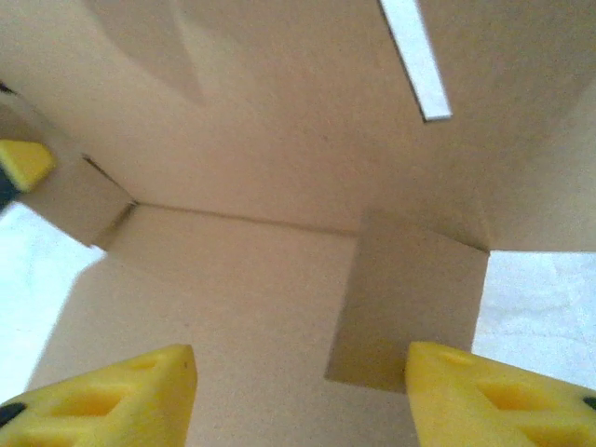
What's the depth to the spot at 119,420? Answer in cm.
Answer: ~6.0cm
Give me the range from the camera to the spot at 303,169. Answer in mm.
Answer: ~124mm
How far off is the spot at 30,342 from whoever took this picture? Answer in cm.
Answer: ~35.4cm
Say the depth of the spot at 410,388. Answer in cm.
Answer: ~9.2cm
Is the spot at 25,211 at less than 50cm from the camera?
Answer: yes
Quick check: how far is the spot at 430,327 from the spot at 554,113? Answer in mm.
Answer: ~62mm
